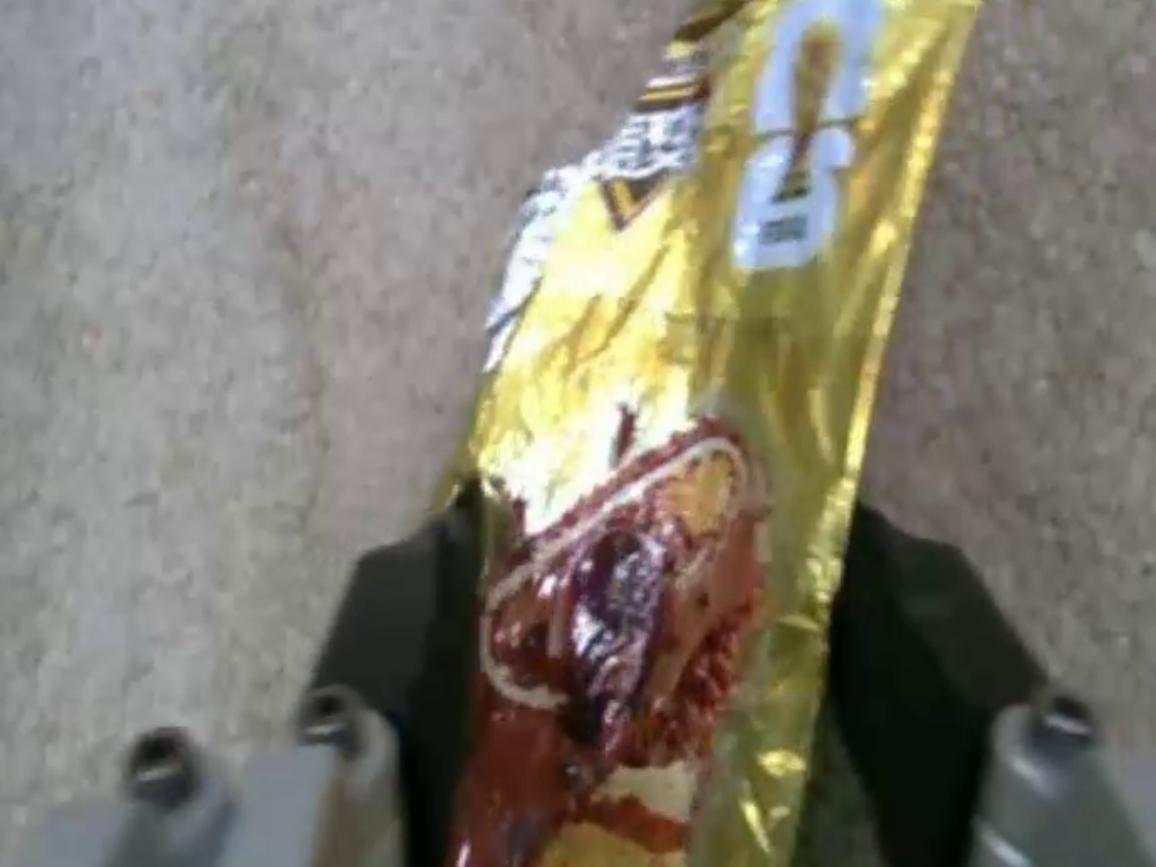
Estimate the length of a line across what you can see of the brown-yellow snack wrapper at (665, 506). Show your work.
True span ≈ 5.8 cm
Endpoints: (455, 461), (842, 545)
Span in pixels = √((842 - 455)² + (545 - 461)²) = 396 px
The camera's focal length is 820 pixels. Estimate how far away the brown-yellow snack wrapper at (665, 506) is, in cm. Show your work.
Depth = focal length × true span / span in pixels = 820 × 5.8 / 396 = 12.0 cm
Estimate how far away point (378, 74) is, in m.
0.163
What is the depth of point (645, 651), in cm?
10.8
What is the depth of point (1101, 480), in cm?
11.7
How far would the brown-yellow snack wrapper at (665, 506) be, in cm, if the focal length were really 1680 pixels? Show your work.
Depth = focal length × true span / span in pixels = 1680 × 5.8 / 396 = 24.6 cm
